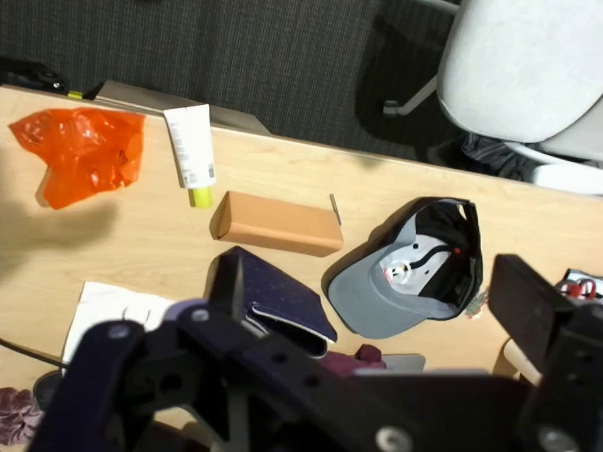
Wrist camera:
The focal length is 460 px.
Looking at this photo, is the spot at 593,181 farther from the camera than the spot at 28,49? no
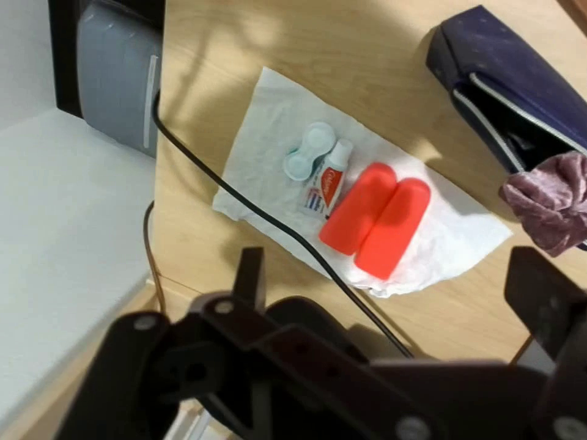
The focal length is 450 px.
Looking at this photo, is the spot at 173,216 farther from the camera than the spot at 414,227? yes
